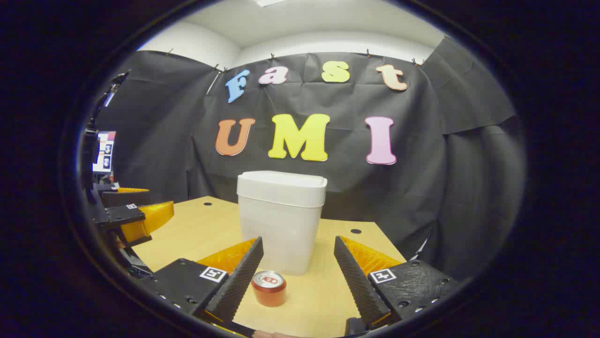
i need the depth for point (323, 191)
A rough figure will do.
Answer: 31 centimetres
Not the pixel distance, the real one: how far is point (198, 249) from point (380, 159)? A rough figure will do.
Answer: 93 centimetres
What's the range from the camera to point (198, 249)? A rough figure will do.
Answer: 35 centimetres
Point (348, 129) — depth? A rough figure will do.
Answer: 77 centimetres
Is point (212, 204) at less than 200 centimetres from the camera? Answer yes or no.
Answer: yes
